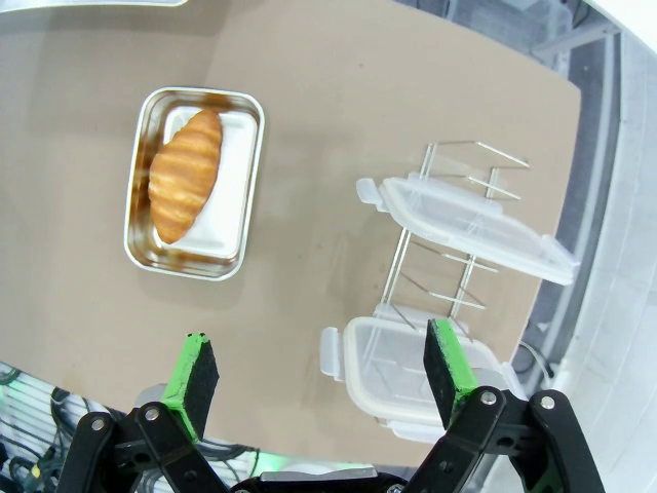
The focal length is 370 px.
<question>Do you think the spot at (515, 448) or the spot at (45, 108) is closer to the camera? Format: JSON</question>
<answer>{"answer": "spot at (515, 448)"}</answer>
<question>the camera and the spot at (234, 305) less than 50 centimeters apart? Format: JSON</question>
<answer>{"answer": true}</answer>
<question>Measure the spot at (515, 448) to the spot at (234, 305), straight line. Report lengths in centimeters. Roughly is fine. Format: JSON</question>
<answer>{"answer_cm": 37}</answer>
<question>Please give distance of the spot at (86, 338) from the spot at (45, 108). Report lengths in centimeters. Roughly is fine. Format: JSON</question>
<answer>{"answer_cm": 31}</answer>
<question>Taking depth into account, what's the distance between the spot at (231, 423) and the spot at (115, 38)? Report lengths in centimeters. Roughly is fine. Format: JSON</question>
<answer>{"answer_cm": 52}</answer>
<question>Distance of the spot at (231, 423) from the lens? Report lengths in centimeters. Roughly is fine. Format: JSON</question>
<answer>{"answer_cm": 44}</answer>
